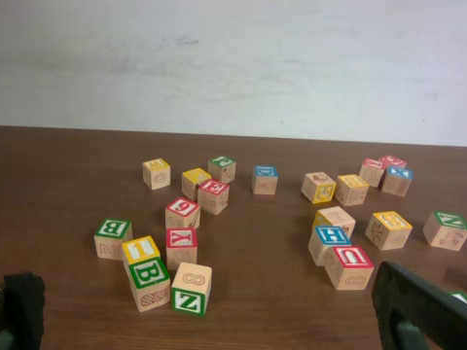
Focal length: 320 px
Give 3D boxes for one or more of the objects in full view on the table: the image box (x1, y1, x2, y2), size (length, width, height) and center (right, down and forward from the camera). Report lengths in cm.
- wooden alphabet block: [172, 262, 212, 316], [3.1, 3.0, 3.2], [-3.6, 10.4, 28.1] cm

